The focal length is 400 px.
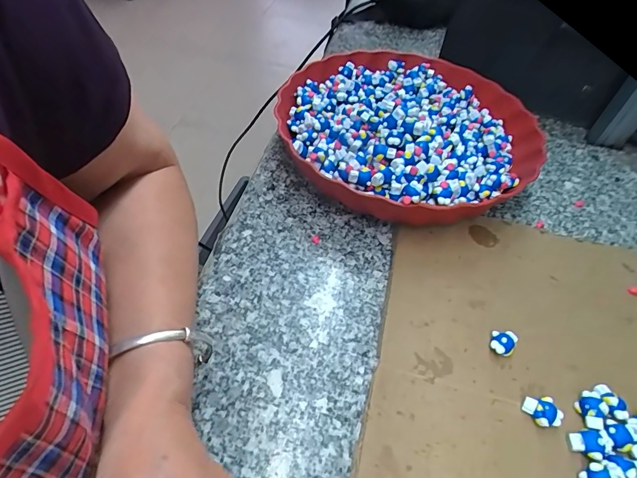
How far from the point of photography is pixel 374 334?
288mm

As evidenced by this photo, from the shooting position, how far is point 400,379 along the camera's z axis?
0.266 m

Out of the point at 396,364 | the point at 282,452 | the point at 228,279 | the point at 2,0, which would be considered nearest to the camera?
the point at 2,0

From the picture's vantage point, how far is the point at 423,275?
1.038 ft

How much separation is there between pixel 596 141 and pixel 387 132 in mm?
304

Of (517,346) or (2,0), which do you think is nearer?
(2,0)

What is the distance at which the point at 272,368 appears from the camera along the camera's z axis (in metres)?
0.265

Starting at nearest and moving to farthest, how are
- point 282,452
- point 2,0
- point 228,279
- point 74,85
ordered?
1. point 2,0
2. point 74,85
3. point 282,452
4. point 228,279

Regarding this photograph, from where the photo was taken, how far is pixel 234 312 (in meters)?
0.288

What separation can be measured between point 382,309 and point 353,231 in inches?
3.00

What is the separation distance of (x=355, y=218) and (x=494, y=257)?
0.123 m

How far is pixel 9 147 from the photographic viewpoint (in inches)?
5.37

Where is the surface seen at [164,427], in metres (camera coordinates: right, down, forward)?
(-0.063, 0.076, 0.163)

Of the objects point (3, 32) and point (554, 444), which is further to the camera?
point (554, 444)

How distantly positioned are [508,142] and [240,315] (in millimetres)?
313

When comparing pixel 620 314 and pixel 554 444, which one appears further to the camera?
pixel 620 314

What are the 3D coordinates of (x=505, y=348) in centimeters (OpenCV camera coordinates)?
(12.8, 7.5, 27.5)

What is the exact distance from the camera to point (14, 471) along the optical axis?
111 millimetres

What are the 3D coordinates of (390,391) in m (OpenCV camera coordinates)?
(0.047, 0.099, 0.260)

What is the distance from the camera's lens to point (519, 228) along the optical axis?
1.201ft

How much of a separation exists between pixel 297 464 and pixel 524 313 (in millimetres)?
197

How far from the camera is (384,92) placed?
1.365 feet

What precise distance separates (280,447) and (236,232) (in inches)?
6.62
